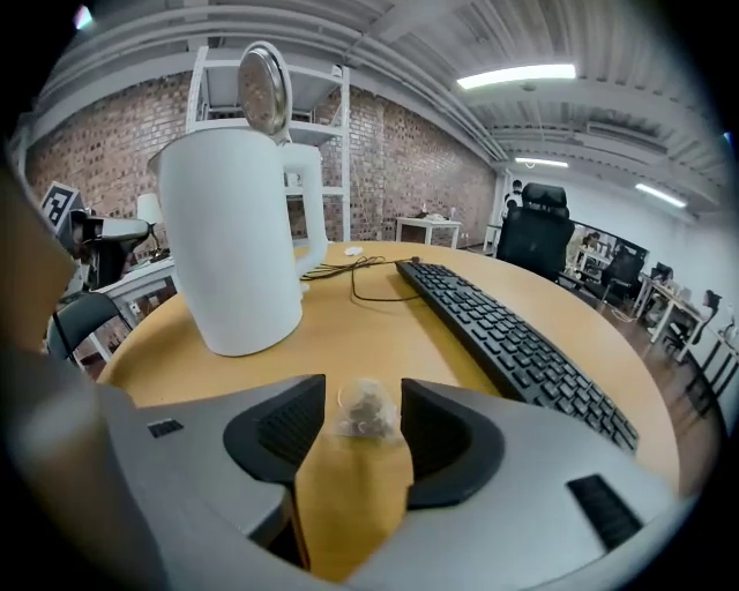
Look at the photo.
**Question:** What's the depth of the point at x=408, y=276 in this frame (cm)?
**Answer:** Approx. 30.5 cm.

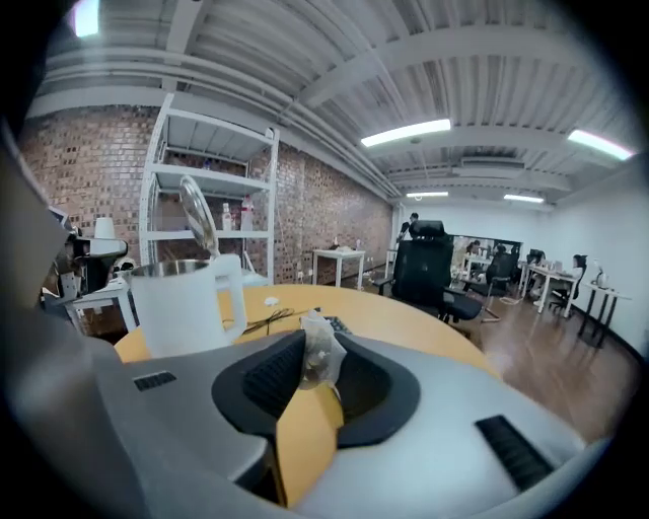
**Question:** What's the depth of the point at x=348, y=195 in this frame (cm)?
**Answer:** Approx. 308.7 cm.

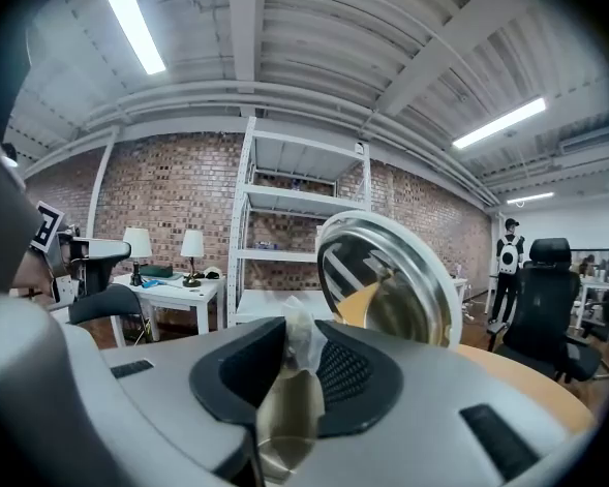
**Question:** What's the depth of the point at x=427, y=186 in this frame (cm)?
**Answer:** Approx. 210.8 cm.

